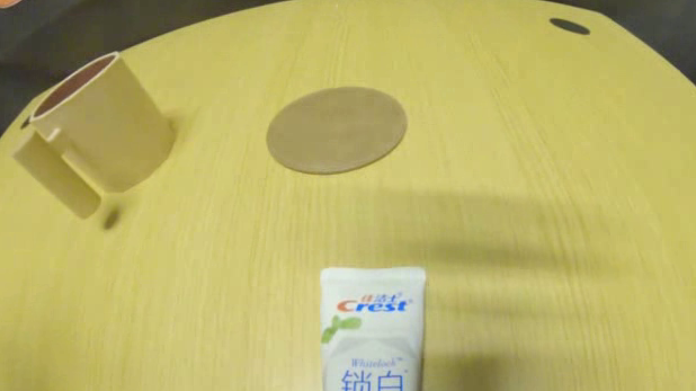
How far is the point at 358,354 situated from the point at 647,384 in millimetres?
182

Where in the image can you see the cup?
[104,125]

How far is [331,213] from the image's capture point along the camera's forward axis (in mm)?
225

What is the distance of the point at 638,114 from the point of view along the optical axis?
0.274 meters

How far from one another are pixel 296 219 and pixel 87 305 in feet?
0.585

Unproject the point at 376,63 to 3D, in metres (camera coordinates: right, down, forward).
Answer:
(0.025, -0.149, 0.335)

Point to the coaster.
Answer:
(337, 130)

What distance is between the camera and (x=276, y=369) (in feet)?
0.547

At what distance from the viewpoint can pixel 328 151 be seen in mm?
258

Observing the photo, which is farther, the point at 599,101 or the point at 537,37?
the point at 537,37

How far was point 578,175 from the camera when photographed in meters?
0.226

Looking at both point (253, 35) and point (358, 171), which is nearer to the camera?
point (358, 171)

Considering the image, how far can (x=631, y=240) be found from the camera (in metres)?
0.189

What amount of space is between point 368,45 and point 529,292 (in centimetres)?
32.0

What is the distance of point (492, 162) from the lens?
0.238 meters

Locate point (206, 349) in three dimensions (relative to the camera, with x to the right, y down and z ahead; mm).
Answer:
(-83, 94, 178)

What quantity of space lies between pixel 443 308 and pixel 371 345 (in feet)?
0.270

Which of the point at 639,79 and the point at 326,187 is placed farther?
the point at 639,79

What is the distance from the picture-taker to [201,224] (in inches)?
9.22
